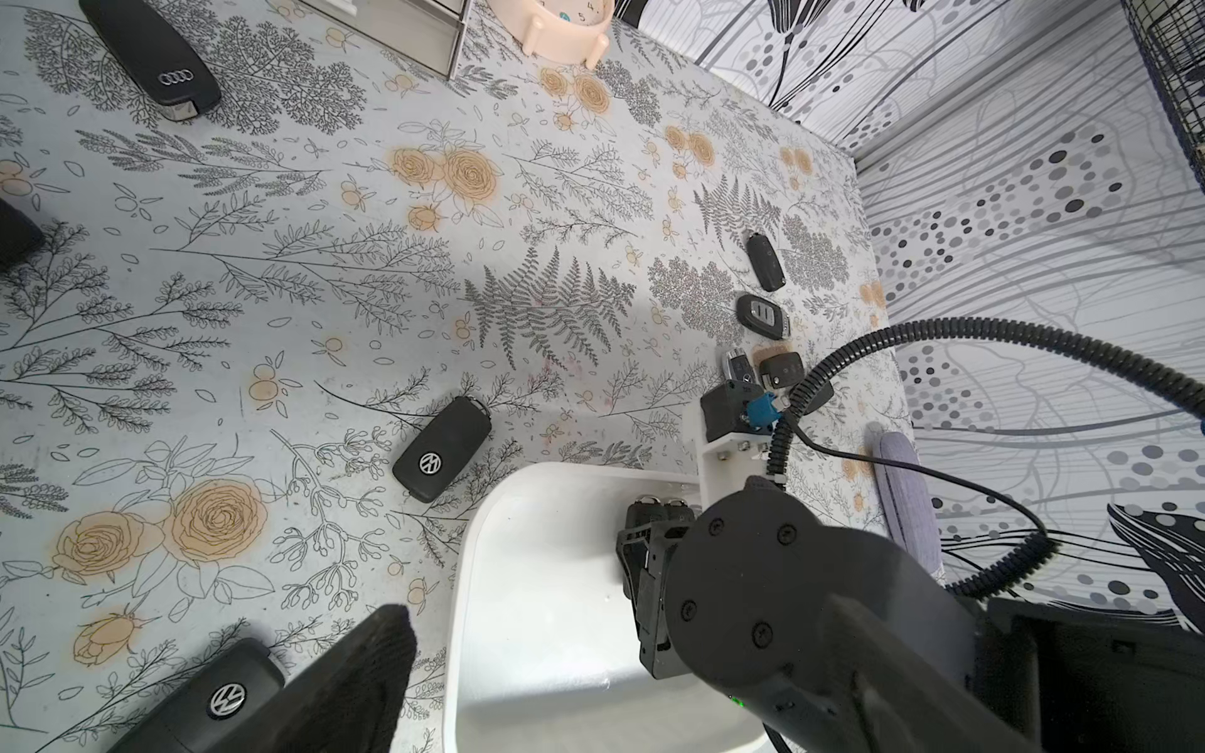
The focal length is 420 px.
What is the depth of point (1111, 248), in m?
0.52
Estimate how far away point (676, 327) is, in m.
0.42
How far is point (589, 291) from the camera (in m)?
0.37
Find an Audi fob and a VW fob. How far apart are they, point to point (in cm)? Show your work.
Audi fob: pixel (152, 55), depth ≈ 23.1 cm
VW fob: pixel (444, 450), depth ≈ 26.6 cm
Difference across the image ≈ 25.3 cm
Depth difference = 26.6 - 23.1 = 3.5 cm
Total distance = √(difference across the image² + depth difference²) = √(25.3² + 3.5²) = 25.5 cm
